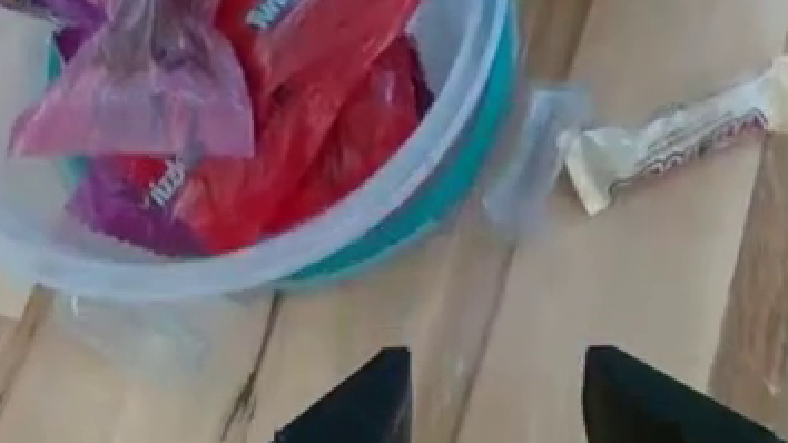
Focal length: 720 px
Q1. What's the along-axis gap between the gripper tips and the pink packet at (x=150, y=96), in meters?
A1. About 0.089 meters along the axis.

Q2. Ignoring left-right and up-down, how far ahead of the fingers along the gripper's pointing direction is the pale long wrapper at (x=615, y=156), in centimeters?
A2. 15.6 centimeters more.

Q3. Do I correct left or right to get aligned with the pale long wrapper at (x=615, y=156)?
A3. Right, as far as I can tell.

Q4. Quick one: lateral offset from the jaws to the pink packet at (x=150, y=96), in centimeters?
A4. Estimate: 8.4 centimeters to the left.

